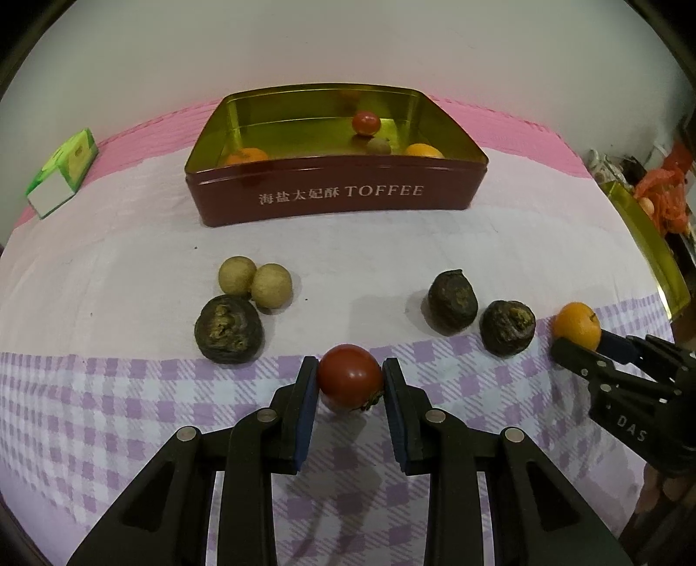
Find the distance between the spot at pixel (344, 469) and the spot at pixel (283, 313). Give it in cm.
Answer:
9
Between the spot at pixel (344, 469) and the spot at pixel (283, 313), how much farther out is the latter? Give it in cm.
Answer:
4
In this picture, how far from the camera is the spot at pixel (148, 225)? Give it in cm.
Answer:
18
